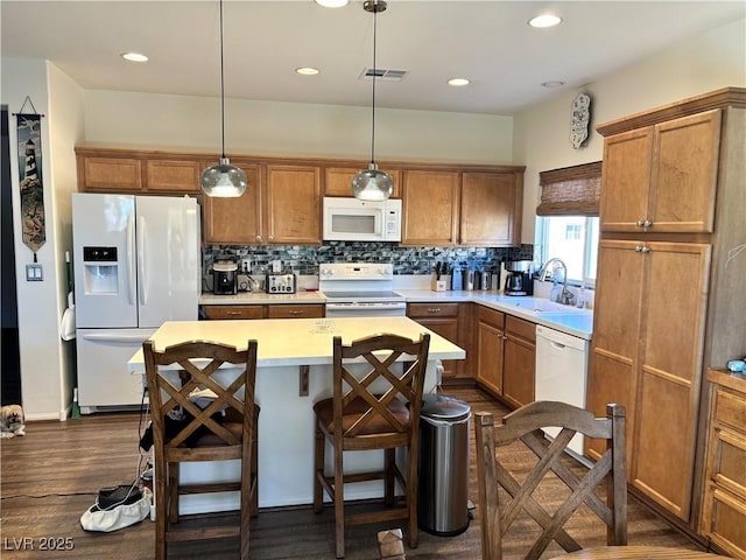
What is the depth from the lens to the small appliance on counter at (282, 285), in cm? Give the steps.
Edge pixels: (265, 284), (296, 284)
Physical span parallel to the image plane ≈ 28.1 cm
Span in pixels = 296 - 265 = 31 px
Focal length ≈ 530 px
Distance = focal length × physical span / span in pixels = 530 × 28.1 / 31 = 480.4 cm
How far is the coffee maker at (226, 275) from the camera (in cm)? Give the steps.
Edge pixels: (224, 260), (224, 294)
Physical span parallel to the image plane ≈ 30.0 cm
Span in pixels = 294 - 260 = 34 px
Distance = focal length × physical span / span in pixels = 530 × 30.0 / 34 = 467.6 cm
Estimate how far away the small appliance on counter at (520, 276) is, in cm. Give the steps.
Edge pixels: (518, 259), (518, 296)
Physical span parallel to the image plane ≈ 34.0 cm
Span in pixels = 296 - 259 = 37 px
Distance = focal length × physical span / span in pixels = 530 × 34.0 / 37 = 487.0 cm
